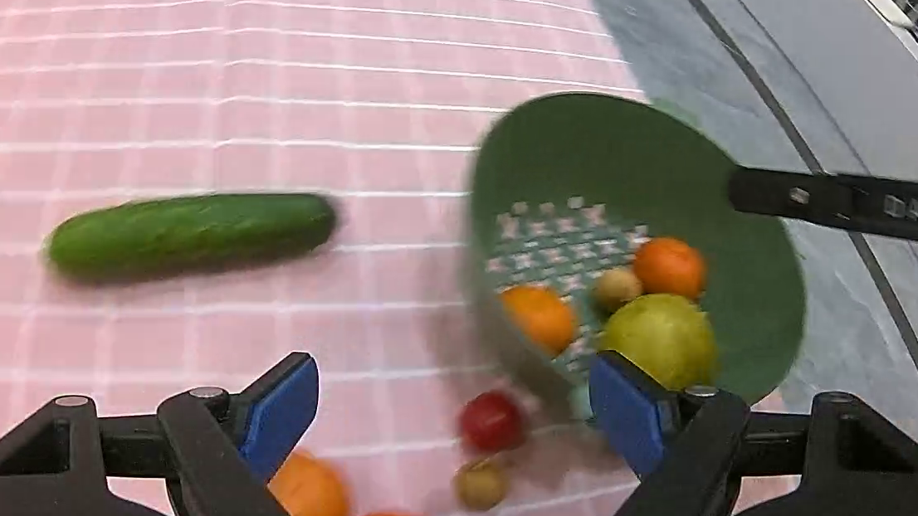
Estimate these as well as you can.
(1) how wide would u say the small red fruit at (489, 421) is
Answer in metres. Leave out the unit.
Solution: 0.030
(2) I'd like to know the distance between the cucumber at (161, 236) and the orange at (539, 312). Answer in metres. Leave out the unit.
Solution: 0.190
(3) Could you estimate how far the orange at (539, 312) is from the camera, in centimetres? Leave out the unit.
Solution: 30.2
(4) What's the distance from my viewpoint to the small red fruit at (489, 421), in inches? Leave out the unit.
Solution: 10.9
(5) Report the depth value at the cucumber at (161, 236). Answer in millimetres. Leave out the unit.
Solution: 282
